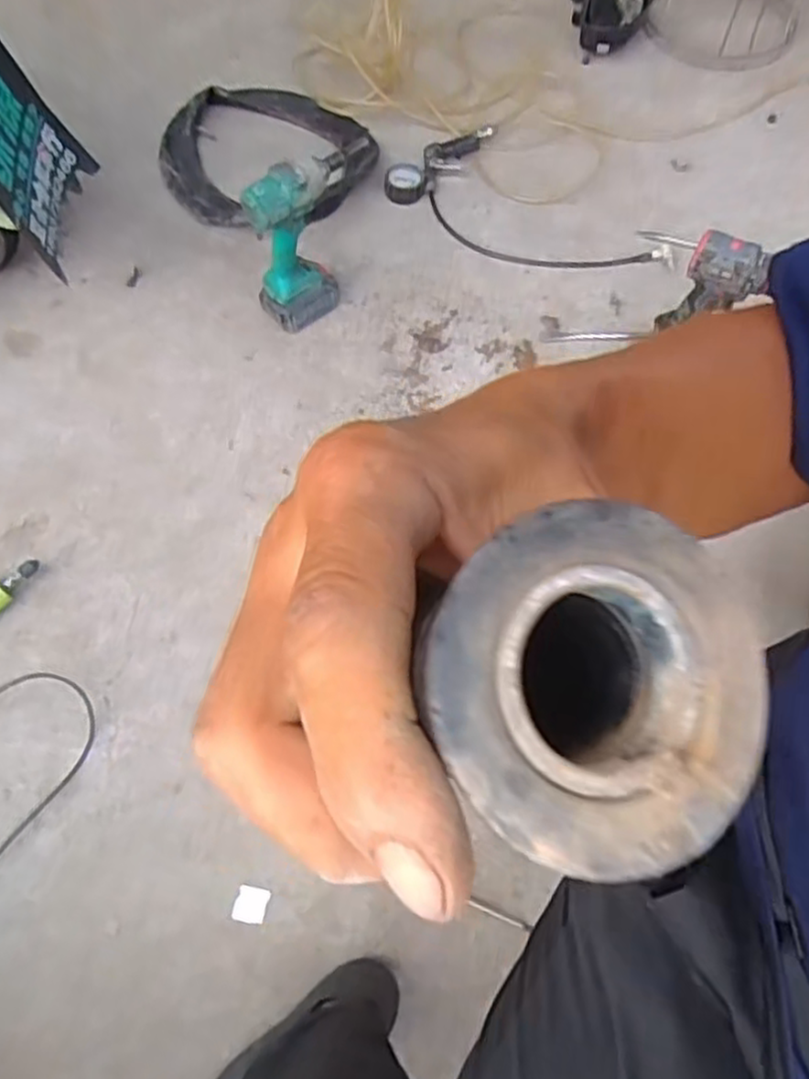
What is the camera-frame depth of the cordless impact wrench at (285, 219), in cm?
104.2
